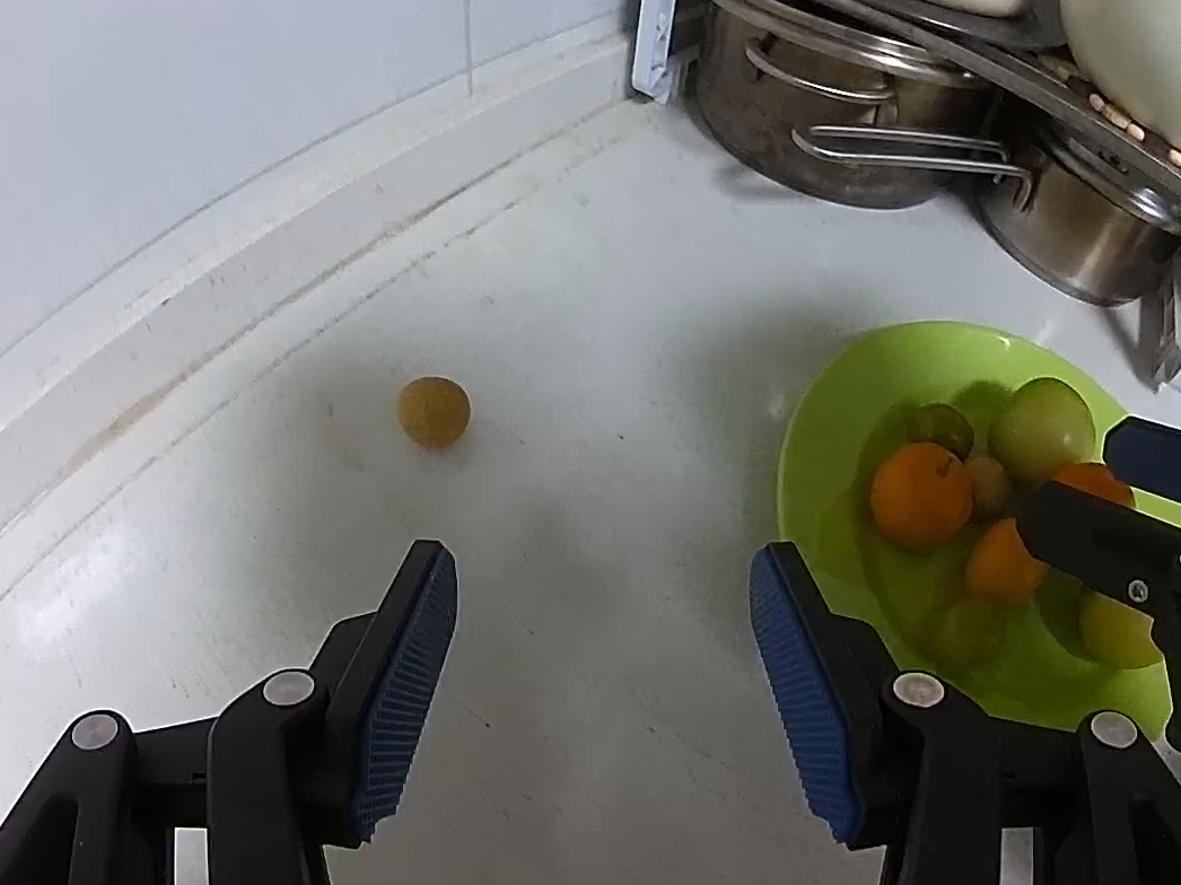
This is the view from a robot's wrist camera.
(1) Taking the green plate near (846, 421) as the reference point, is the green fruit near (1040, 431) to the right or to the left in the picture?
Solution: right
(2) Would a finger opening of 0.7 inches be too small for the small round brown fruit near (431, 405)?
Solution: Yes.
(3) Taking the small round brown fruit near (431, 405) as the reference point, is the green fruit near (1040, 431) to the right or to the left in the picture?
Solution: right
